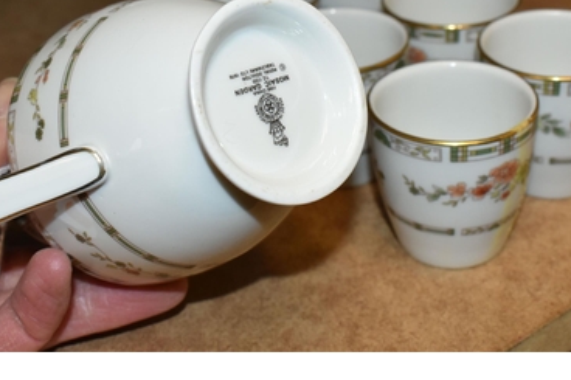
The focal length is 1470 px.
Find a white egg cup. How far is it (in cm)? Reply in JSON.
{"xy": [452, 157], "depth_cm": 41.0}
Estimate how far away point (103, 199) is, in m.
0.373
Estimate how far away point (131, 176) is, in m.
0.368
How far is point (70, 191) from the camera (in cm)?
36.8
